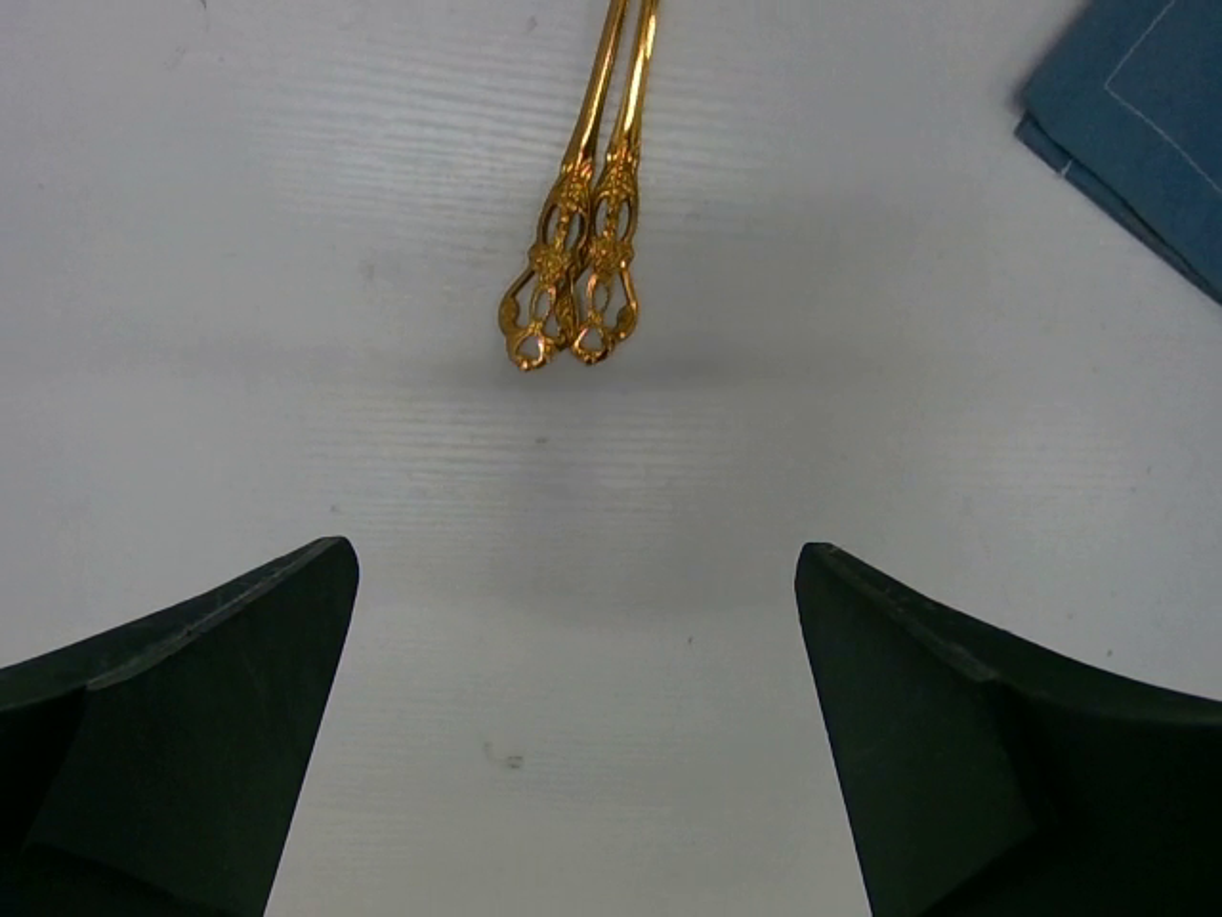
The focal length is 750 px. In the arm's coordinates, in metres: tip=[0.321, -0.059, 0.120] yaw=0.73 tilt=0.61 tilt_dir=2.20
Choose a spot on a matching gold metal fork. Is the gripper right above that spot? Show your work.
Matching gold metal fork: pixel (575, 277)
Where the gripper would land: (564, 438)
Error right in the picture ≈ 0.003 m
Error up in the picture ≈ 0.052 m
Picture right, in the arm's axes = (cos(yaw), sin(yaw)) = (cos(0.73), sin(0.73)) = (0.745, 0.667)
Picture up, in the arm's axes = (-sin(yaw), cos(yaw)) = (-0.667, 0.745)
Move = error right × picture right + error up × picture up = 0.003 × (0.745, 0.667) + 0.052 × (-0.667, 0.745) = (-0.032, 0.041) m
New position = tip + move = (0.321, -0.059) + (-0.032, 0.041) = (0.289, -0.018) m
Distance to move = √((-0.032)² + 0.041²) = 0.052 m
Lined up (within 0.02 m)? 0.052 ≥ 0.02, so no
